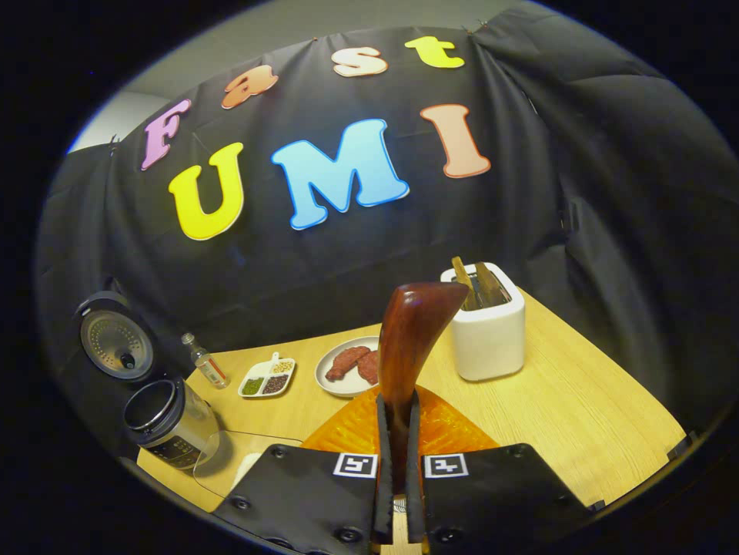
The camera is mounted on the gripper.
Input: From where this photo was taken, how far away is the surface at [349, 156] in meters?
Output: About 0.646 m.
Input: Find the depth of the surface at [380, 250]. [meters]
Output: Estimated at 0.728 m.
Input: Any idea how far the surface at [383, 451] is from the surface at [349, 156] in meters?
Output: My estimate is 0.752 m.
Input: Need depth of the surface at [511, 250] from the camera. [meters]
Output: Close to 0.730 m.
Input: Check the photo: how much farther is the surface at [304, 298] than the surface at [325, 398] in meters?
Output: I'd say 0.319 m.
